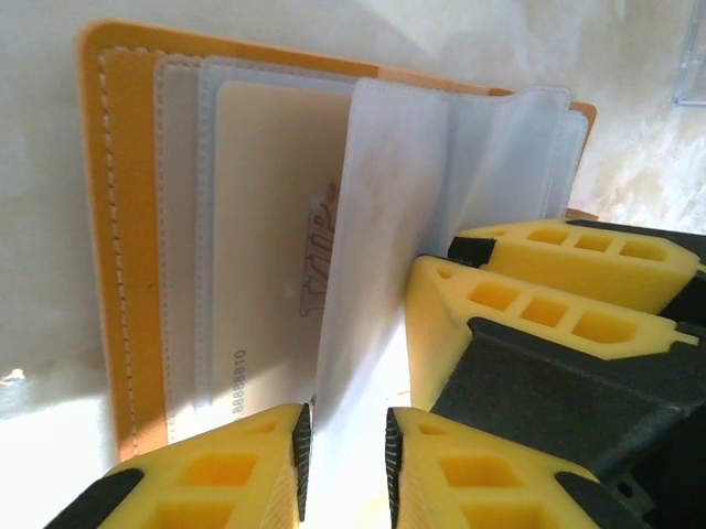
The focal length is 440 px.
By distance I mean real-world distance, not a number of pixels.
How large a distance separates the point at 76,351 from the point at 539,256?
11.3 centimetres

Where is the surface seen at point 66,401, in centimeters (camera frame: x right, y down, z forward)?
(-5.9, 2.8, 9.0)

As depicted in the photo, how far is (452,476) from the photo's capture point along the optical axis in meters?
0.07

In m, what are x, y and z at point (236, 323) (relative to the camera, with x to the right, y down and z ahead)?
(-0.025, 0.013, 0.100)

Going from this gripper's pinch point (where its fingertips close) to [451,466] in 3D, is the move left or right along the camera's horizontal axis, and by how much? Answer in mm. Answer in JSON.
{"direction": "right", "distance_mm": 17}

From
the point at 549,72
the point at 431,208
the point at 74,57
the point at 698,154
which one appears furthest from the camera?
the point at 698,154

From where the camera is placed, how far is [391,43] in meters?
0.10

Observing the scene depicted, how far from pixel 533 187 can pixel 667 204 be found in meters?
0.17

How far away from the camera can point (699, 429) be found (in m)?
0.07

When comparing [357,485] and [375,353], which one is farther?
[357,485]

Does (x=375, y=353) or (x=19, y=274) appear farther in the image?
(x=375, y=353)

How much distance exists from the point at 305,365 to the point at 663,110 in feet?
0.67

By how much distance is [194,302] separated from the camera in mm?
93

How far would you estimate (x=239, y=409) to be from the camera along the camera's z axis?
0.361 feet

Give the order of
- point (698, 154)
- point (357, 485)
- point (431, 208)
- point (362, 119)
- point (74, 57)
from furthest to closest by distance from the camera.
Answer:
point (698, 154), point (357, 485), point (431, 208), point (362, 119), point (74, 57)

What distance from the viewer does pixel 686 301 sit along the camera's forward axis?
10.0 centimetres

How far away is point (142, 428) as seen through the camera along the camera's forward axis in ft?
0.32

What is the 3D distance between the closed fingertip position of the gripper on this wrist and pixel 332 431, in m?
0.04

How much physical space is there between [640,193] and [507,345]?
0.19 m

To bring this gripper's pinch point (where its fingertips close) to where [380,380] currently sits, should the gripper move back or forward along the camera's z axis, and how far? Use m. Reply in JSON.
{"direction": "forward", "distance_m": 0.041}

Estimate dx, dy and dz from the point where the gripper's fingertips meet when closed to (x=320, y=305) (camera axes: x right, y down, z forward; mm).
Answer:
(-7, -24, 20)

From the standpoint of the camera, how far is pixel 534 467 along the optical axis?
0.07 metres

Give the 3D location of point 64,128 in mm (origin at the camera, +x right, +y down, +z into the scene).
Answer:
(-48, -24, 73)

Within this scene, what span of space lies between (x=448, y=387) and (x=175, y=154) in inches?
2.88

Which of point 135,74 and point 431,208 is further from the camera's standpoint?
point 431,208

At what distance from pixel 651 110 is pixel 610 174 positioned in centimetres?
3.4

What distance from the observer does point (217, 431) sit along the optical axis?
0.251 feet
